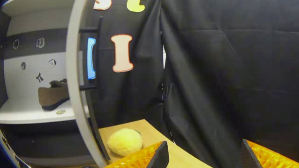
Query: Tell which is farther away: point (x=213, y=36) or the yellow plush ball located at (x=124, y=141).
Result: Point (x=213, y=36).
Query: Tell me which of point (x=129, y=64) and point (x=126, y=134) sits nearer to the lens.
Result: Point (x=126, y=134).
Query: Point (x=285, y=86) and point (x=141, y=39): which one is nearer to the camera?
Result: Point (x=285, y=86).
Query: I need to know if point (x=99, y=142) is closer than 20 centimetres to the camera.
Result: No.
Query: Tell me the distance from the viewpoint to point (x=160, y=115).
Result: 126.0 centimetres.
